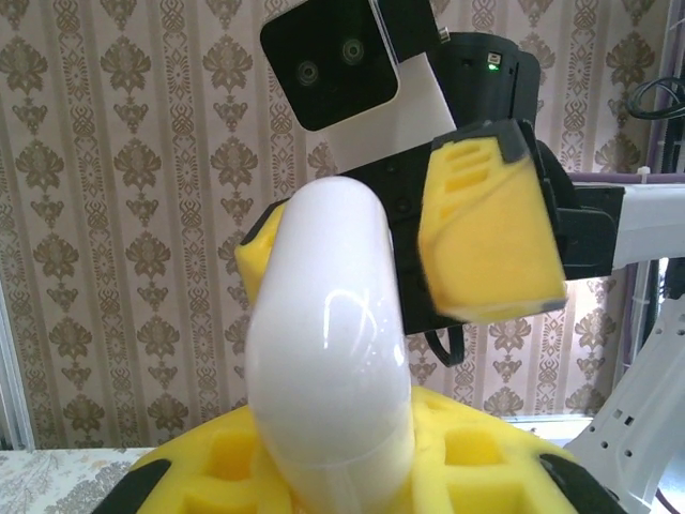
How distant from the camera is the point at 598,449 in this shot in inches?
14.29

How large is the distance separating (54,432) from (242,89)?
25.57 inches

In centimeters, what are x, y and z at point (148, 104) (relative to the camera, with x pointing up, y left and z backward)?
(21.6, 27.9, -58.4)

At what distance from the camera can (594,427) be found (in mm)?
375

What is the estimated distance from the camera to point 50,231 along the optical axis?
0.623 metres

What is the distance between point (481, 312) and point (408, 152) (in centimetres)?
8.5

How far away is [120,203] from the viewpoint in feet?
2.017

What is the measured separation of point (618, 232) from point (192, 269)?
55.7cm

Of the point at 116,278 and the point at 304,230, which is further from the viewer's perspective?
the point at 116,278

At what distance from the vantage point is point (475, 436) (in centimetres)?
7.0

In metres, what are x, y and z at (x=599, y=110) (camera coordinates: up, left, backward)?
(0.211, -0.365, -0.594)

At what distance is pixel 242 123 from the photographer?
1.943 ft

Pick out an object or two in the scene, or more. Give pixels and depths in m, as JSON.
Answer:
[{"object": "case", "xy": [326, 343], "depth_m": 0.057}]

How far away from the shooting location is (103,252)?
0.631 metres

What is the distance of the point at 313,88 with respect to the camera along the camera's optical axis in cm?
15.5

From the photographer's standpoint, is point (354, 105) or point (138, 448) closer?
point (354, 105)

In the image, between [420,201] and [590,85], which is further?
[590,85]

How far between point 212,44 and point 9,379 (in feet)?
2.004
